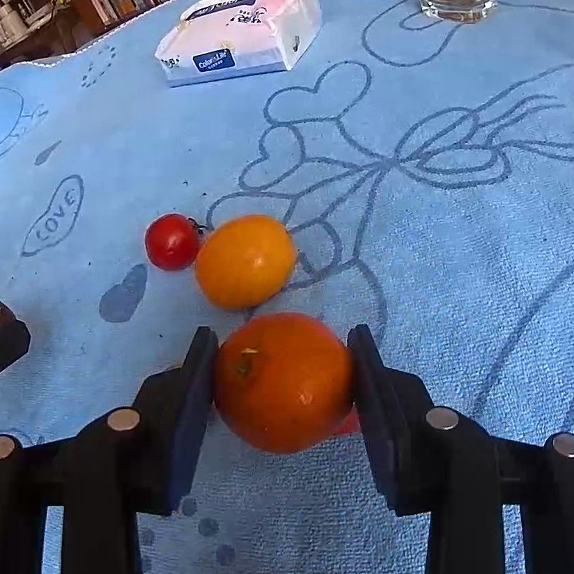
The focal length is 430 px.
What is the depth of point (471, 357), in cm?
13.8
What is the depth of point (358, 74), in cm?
27.4
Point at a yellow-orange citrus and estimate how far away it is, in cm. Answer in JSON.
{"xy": [245, 260], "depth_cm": 17.0}
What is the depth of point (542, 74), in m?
0.215
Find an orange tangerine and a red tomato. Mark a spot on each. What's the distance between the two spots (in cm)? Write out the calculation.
Orange tangerine: pixel (283, 382), depth ~ 9.6 cm
Red tomato: pixel (172, 241), depth ~ 20.8 cm
Difference in the image plane ~ 6.2 cm
Depth difference = 20.8 - 9.6 = 11.2 cm
Straight-line distance = sqrt(difference in the image plane**2 + depth difference**2) = sqrt(6.2**2 + 11.2**2) = 12.8 cm
